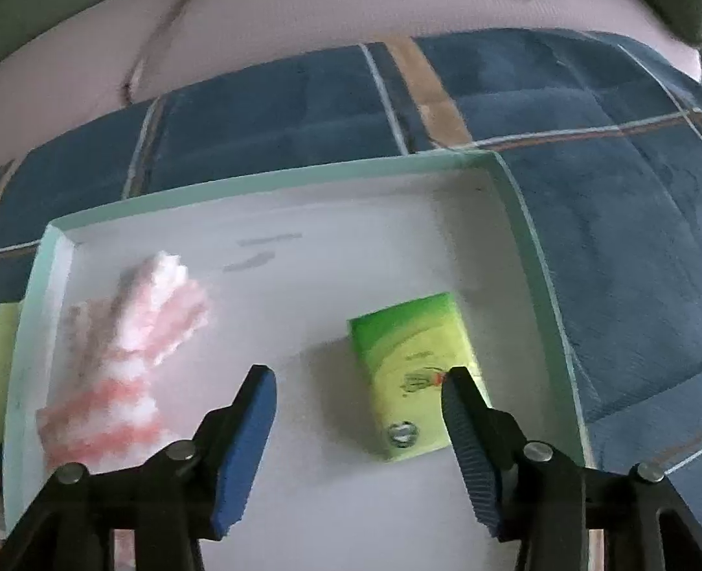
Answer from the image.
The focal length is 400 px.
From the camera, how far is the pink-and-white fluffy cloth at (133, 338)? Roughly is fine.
Roughly 17 cm
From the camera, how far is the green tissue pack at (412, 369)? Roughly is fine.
Roughly 16 cm
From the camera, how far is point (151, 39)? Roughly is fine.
Roughly 47 cm
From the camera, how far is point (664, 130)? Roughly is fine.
Roughly 21 cm
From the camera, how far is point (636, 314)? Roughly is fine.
Roughly 17 cm
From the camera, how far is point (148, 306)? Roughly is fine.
Roughly 18 cm
